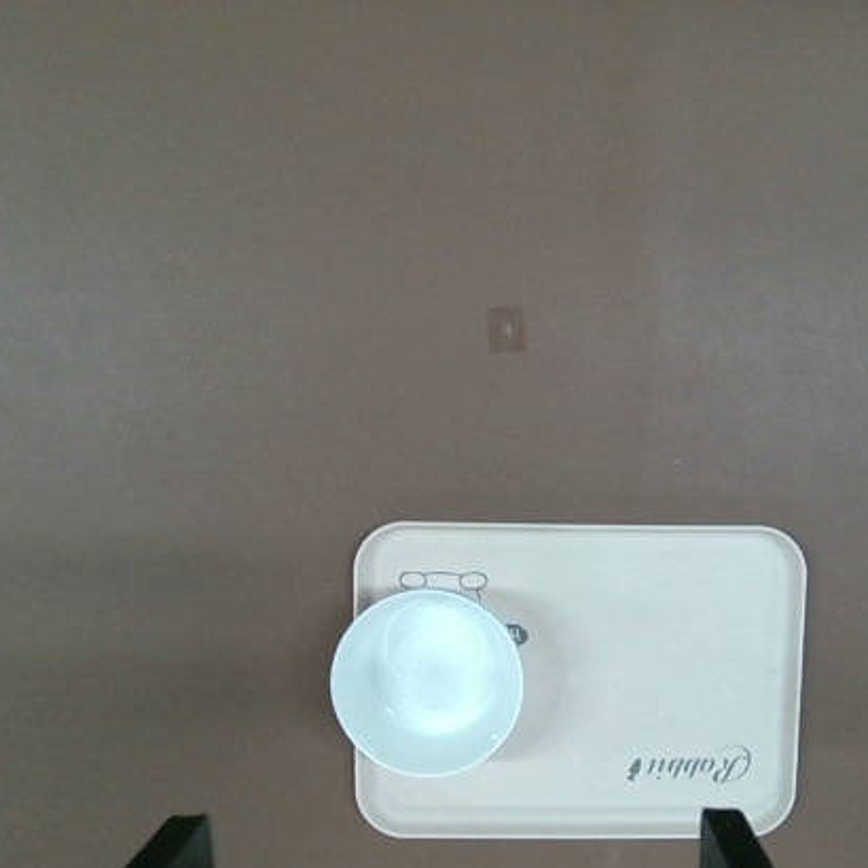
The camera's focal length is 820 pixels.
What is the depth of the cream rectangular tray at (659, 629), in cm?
58.0
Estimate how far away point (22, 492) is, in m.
0.548
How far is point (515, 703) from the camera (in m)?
0.511
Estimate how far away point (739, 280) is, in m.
0.545
